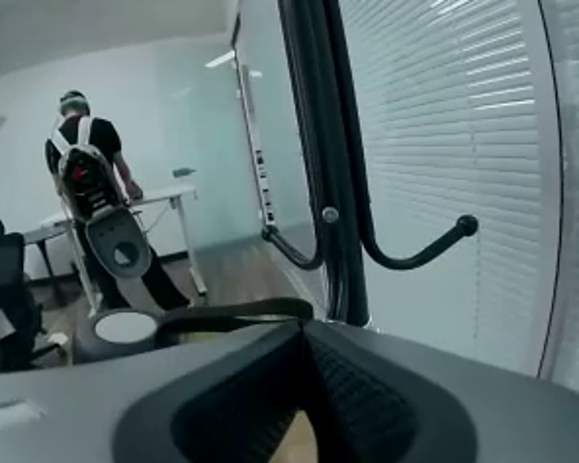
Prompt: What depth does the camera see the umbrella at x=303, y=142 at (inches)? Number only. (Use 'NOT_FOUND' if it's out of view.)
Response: NOT_FOUND

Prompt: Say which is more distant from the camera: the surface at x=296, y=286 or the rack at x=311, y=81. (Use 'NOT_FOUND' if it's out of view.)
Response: surface at x=296, y=286

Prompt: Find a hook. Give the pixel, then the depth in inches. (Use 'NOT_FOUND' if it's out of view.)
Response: x=439, y=245, 10.9 inches

